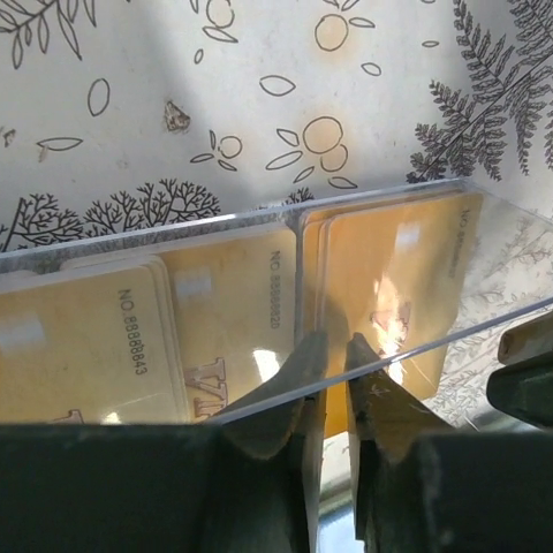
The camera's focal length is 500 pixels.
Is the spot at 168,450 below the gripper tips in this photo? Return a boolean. True
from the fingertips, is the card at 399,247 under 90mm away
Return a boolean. True
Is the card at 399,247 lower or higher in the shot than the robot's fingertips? Higher
